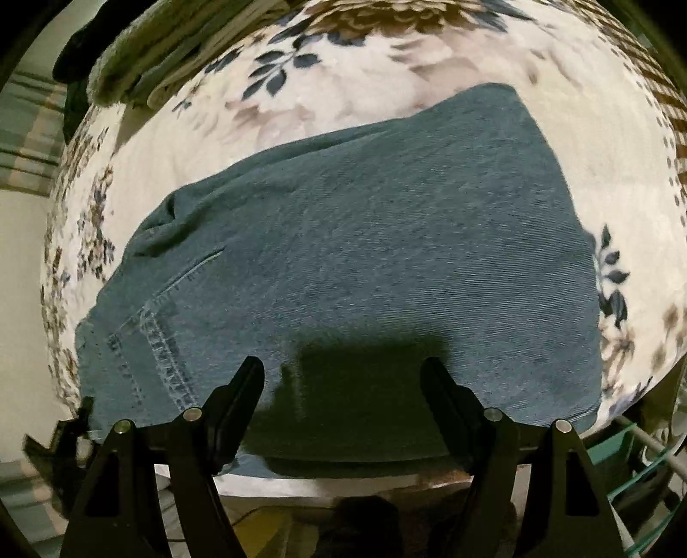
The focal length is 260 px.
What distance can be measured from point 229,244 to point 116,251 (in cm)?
25.5

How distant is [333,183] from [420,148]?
5.5cm

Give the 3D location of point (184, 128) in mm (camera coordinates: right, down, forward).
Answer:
(-187, -196, 232)

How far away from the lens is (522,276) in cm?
12.1

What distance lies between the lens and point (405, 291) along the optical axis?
142 millimetres

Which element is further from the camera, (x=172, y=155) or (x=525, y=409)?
(x=172, y=155)

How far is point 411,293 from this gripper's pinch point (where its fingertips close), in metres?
0.053

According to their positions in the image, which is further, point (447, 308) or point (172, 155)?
point (172, 155)

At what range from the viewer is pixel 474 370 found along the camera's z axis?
0.432 ft

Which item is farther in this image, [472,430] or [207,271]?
[207,271]

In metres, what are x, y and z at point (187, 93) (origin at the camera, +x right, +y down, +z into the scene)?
(-0.207, -0.268, 0.237)

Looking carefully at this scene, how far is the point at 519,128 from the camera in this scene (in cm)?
10.6

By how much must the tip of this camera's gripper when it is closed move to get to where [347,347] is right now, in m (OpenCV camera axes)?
(0.003, -0.004, 0.026)

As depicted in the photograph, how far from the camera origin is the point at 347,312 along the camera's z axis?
0.507ft

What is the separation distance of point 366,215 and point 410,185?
3.0cm

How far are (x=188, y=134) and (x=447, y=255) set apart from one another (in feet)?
0.974

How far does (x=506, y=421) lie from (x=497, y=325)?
2.98 inches

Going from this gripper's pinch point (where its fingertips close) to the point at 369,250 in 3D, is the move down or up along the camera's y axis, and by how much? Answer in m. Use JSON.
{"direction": "up", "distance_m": 0.059}

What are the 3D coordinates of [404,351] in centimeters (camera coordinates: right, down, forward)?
(3.6, 3.4, 14.4)

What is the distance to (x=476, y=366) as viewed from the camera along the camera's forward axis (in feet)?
0.431

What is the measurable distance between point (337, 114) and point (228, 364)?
21.2cm

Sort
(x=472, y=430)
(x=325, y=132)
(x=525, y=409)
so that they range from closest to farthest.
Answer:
1. (x=472, y=430)
2. (x=525, y=409)
3. (x=325, y=132)

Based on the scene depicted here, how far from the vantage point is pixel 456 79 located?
0.140 meters

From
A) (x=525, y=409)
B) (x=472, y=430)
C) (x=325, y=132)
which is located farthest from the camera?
(x=325, y=132)

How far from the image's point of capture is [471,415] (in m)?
0.072

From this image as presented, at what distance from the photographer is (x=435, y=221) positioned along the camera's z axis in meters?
0.130

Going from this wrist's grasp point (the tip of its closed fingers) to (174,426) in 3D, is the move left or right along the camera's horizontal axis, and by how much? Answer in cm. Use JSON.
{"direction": "left", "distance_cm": 5.2}
